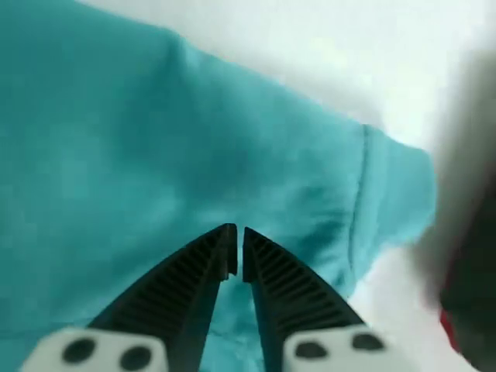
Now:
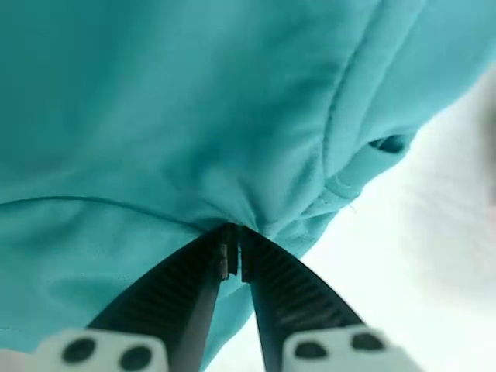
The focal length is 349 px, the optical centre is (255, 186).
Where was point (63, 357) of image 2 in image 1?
on the gripper
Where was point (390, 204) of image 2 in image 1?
hidden
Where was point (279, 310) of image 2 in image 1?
on the gripper
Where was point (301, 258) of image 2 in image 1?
hidden
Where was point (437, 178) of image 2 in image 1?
[384, 292]
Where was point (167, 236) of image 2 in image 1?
hidden
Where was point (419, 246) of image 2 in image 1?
hidden
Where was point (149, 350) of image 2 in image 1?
on the gripper
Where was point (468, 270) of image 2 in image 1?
[417, 361]
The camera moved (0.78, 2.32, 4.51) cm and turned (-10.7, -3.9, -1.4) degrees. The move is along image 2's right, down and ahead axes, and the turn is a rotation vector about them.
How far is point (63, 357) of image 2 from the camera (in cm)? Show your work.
Same point in image 1: it moves with the camera, so can't triangulate
Depth by eye ≈ 6.9 cm
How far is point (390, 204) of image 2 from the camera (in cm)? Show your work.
Same point in image 1: hidden, so can't triangulate
Depth by eye ≈ 13.0 cm
